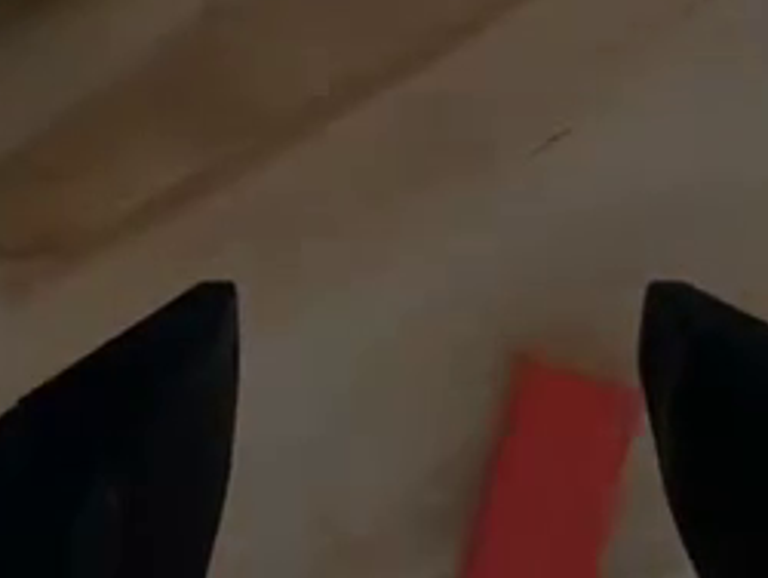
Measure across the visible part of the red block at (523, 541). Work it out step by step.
Physical size ~ 2.6 cm
Opposite edges: (472, 527), (600, 562)
Apparent size = sqrt((600 - 472)**2 + (562 - 527)**2) = 133 px
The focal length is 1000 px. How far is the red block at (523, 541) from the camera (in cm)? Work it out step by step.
Depth = focal length * physical size / apparent size = 1000 * 2.6 / 133 = 19.5 cm
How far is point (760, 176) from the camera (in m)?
0.205
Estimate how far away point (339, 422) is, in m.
0.214
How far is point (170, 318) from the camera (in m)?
0.096
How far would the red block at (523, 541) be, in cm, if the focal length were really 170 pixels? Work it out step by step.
Depth = focal length * physical size / apparent size = 170 * 2.6 / 133 = 3.3 cm
